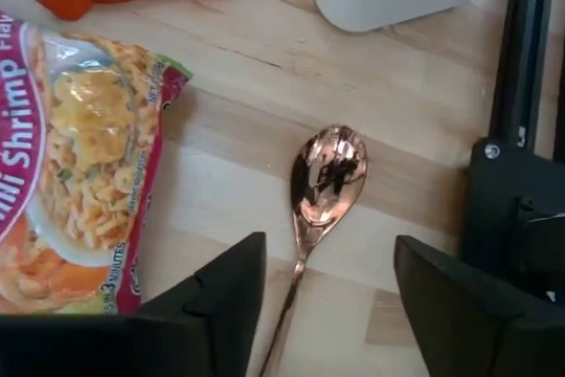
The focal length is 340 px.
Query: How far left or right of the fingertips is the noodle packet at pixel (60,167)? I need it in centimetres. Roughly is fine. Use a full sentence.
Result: Taken left-right from the claw, the noodle packet at pixel (60,167) is located 11 centimetres left.
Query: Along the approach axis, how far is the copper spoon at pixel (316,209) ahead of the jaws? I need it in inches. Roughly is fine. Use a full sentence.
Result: The along-axis distance from the fingertips to the copper spoon at pixel (316,209) works out to 3 inches.
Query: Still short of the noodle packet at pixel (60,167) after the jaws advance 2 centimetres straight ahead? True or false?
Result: True.
